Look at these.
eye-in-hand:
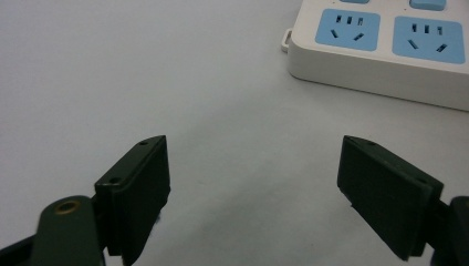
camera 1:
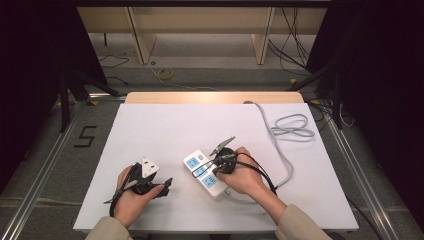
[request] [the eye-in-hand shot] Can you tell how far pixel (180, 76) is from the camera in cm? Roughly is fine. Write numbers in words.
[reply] Eighteen centimetres.
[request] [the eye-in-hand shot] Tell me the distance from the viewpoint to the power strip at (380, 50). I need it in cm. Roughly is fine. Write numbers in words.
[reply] Thirteen centimetres.
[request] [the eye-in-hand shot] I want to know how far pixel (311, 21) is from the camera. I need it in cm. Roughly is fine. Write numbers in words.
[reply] Fifteen centimetres.
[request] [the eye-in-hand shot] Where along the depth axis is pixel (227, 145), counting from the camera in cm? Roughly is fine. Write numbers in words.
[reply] Fifteen centimetres.
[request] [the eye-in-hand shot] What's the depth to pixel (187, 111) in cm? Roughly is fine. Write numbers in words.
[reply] Sixteen centimetres.
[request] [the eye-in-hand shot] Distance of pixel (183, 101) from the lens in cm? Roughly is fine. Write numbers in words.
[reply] Seventeen centimetres.
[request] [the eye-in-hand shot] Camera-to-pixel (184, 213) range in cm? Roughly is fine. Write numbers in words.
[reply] Thirteen centimetres.
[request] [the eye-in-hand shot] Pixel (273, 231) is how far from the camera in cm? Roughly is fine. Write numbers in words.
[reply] Twelve centimetres.
